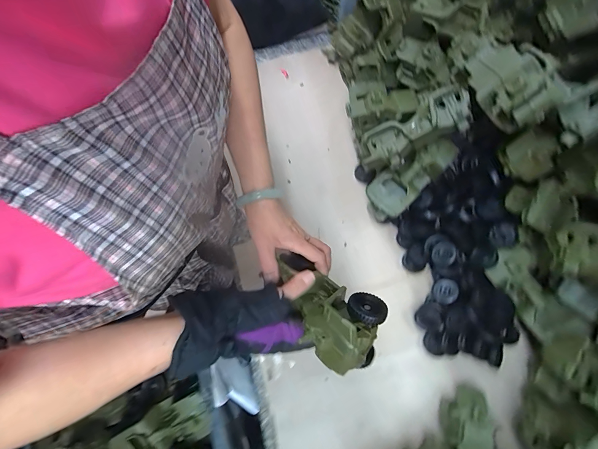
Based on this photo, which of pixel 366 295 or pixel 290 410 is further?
pixel 290 410

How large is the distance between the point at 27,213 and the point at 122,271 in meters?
0.072

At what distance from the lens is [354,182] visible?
0.621 m

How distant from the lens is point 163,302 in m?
0.510

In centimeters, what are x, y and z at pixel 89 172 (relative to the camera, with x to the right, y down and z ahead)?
(-12.2, -3.0, 16.9)

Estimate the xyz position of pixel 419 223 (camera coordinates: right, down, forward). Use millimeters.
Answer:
(232, -1, 561)

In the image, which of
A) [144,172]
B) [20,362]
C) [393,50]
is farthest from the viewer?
[393,50]

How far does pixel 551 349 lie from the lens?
0.445 meters

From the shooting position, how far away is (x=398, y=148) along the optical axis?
1.615 feet

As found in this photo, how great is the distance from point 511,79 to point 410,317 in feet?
1.322

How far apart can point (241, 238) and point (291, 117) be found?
0.309 meters

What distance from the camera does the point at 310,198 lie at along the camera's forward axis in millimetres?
629

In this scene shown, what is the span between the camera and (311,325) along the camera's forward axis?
34.6cm

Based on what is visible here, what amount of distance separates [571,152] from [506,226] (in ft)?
0.463

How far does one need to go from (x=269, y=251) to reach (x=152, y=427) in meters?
0.392

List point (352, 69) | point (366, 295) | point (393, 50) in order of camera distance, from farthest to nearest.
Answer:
point (352, 69) > point (393, 50) > point (366, 295)

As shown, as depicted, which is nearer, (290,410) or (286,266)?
(286,266)

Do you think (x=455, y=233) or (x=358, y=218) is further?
(x=358, y=218)

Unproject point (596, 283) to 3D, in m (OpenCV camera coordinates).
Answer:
(0.434, 0.086, 0.423)

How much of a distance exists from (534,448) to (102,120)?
65.0cm

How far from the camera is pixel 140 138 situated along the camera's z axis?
0.642ft

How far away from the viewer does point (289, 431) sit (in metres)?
0.497

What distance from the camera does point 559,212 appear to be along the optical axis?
1.469 feet
